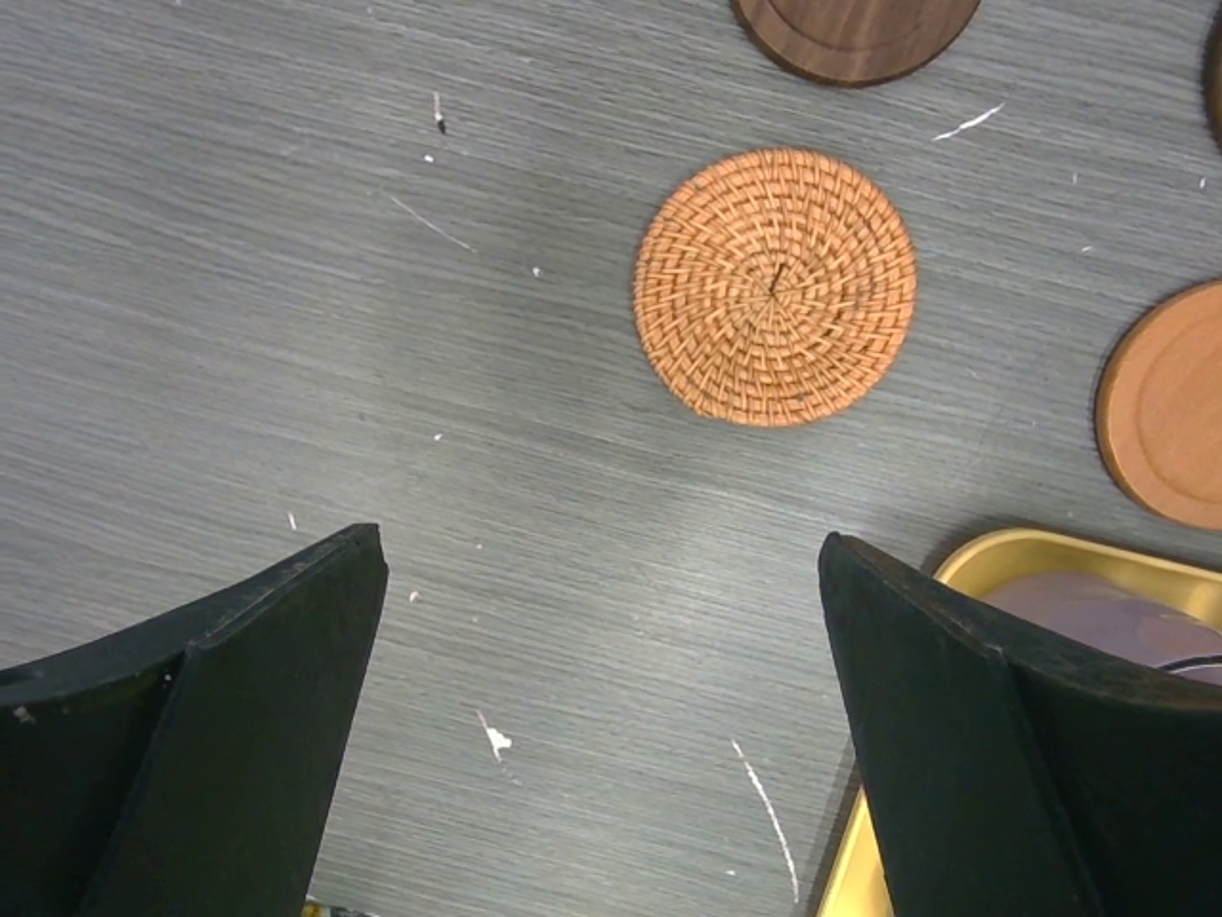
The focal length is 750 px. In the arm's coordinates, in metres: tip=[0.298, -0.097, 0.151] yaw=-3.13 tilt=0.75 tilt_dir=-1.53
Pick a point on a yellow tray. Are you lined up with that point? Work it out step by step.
Yellow tray: pixel (1012, 558)
Where the gripper would land if lowered straight down: (614, 459)
Gap right in the image: about 0.147 m
Gap up in the image: about -0.034 m
Image right, in the arm's axes = (cos(yaw), sin(yaw)) = (cos(-3.13), sin(-3.13)) = (-1.000, -0.012)
Image up, in the arm's axes = (-sin(yaw), cos(yaw)) = (0.012, -1.000)
Move = gap right * image right + gap up * image up = 0.147 * (-1.000, -0.012) + (-0.034) * (0.012, -1.000) = (-0.147, 0.032) m
Goal = tip + move = (0.298, -0.097) + (-0.147, 0.032) = (0.151, -0.065) m
Length of the move = sqrt((-0.147)^2 + 0.032^2) = 0.150 m
Lined up (within 0.02 m)? 0.150 >= 0.02, so no
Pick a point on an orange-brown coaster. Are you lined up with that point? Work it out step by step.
Orange-brown coaster: pixel (1169, 402)
Where the gripper would land if lowered straight down: (614, 459)
Gap right in the image: about 0.197 m
Gap up in the image: about 0.025 m
Image right, in the arm's axes = (cos(yaw), sin(yaw)) = (cos(-3.13), sin(-3.13)) = (-1.000, -0.012)
Image up, in the arm's axes = (-sin(yaw), cos(yaw)) = (0.012, -1.000)
Move = gap right * image right + gap up * image up = 0.197 * (-1.000, -0.012) + 0.025 * (0.012, -1.000) = (-0.197, -0.027) m
Goal = tip + move = (0.298, -0.097) + (-0.197, -0.027) = (0.101, -0.124) m
Length of the move = sqrt((-0.197)^2 + (-0.027)^2) = 0.199 m
Lined up (within 0.02 m)? 0.199 >= 0.02, so no
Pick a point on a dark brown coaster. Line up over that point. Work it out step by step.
Dark brown coaster: pixel (856, 29)
Where the gripper would land if lowered straight down: (614, 459)
Gap right in the image: about 0.080 m
Gap up in the image: about 0.148 m
Image right, in the arm's axes = (cos(yaw), sin(yaw)) = (cos(-3.13), sin(-3.13)) = (-1.000, -0.012)
Image up, in the arm's axes = (-sin(yaw), cos(yaw)) = (0.012, -1.000)
Move = gap right * image right + gap up * image up = 0.080 * (-1.000, -0.012) + 0.148 * (0.012, -1.000) = (-0.078, -0.149) m
Goal = tip + move = (0.298, -0.097) + (-0.078, -0.149) = (0.220, -0.246) m
Length of the move = sqrt((-0.078)^2 + (-0.149)^2) = 0.168 m
Lined up already (within 0.02 m)? 0.168 >= 0.02, so no
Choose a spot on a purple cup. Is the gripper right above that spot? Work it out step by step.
Purple cup: pixel (1117, 614)
Where the gripper would land if lowered straight down: (614, 459)
Gap right in the image: about 0.157 m
Gap up in the image: about -0.039 m
Image right, in the arm's axes = (cos(yaw), sin(yaw)) = (cos(-3.13), sin(-3.13)) = (-1.000, -0.012)
Image up, in the arm's axes = (-sin(yaw), cos(yaw)) = (0.012, -1.000)
Move = gap right * image right + gap up * image up = 0.157 * (-1.000, -0.012) + (-0.039) * (0.012, -1.000) = (-0.157, 0.037) m
Goal = tip + move = (0.298, -0.097) + (-0.157, 0.037) = (0.141, -0.060) m
Length of the move = sqrt((-0.157)^2 + 0.037^2) = 0.161 m
Lined up (within 0.02 m)? 0.161 >= 0.02, so no
